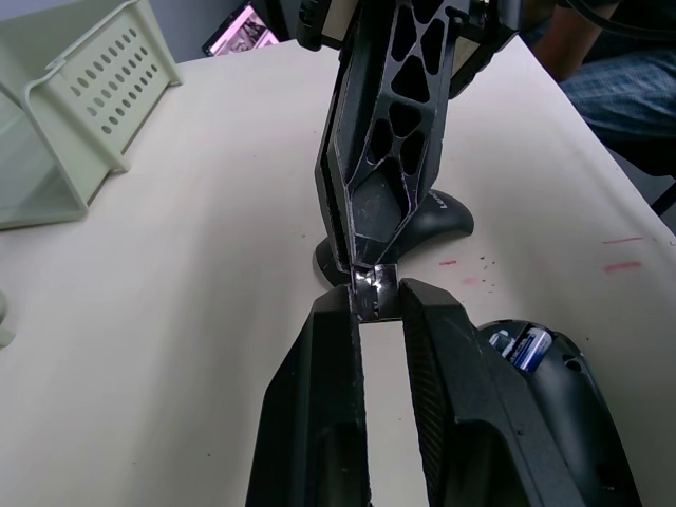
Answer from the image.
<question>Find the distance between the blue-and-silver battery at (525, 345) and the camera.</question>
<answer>19.7 centimeters, roughly.</answer>
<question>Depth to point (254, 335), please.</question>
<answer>Its depth is about 26.6 centimeters.</answer>
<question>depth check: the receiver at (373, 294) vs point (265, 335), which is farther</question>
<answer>It's point (265, 335).</answer>
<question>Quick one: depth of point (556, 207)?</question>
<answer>Around 28.2 centimeters.</answer>
